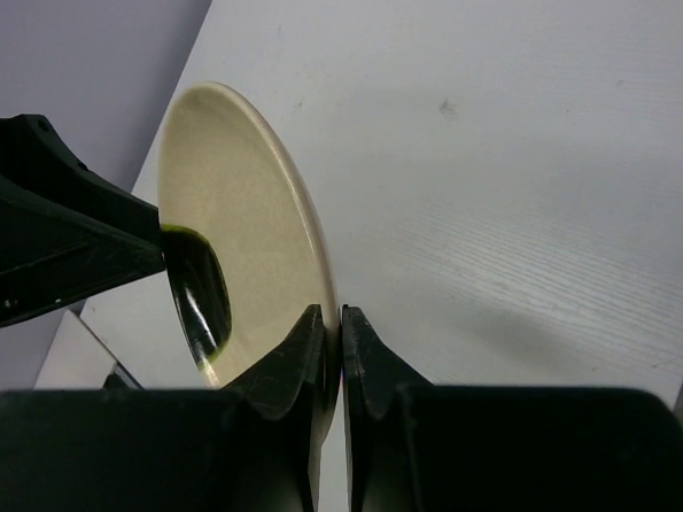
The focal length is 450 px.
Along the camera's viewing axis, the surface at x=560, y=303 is 33.6 centimetres out.
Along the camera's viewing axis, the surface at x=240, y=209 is 19.1 centimetres out.
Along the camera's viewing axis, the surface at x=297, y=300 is 17.1 centimetres out.
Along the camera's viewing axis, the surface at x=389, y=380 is 8.4 centimetres out.
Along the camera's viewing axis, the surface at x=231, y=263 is 20.8 centimetres out.
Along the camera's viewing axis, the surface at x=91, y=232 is 20.8 centimetres out.
